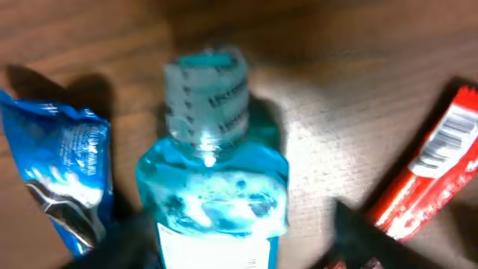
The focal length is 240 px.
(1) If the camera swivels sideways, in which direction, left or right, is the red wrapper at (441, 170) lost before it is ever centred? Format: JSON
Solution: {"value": "left"}
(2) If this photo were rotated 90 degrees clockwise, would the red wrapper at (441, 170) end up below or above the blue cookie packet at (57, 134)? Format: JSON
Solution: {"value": "below"}
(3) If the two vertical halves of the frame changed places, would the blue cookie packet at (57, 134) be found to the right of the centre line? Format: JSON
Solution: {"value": "yes"}
